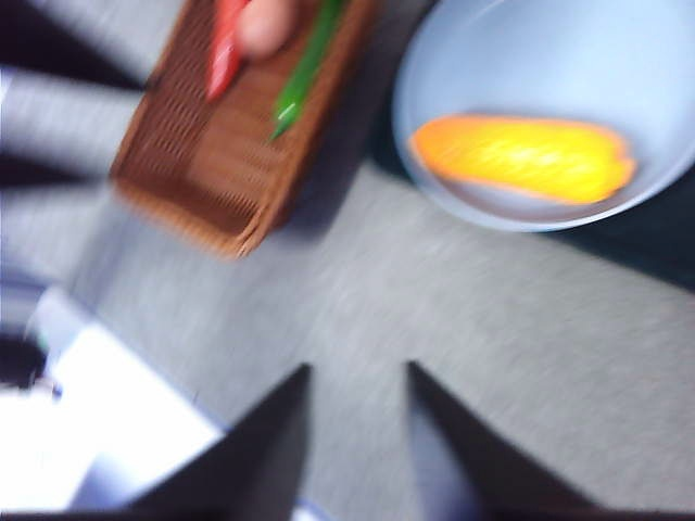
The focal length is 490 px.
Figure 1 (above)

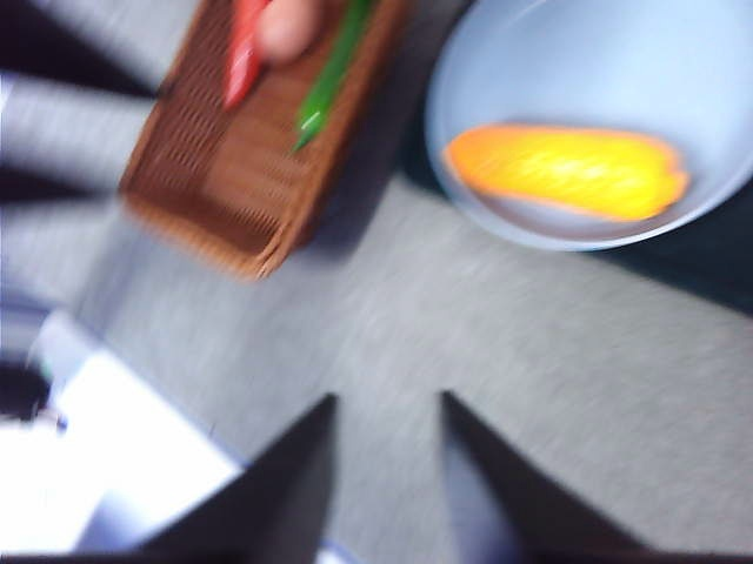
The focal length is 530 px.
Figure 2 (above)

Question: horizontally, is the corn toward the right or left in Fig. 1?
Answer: right

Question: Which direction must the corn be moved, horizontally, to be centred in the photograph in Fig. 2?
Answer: left

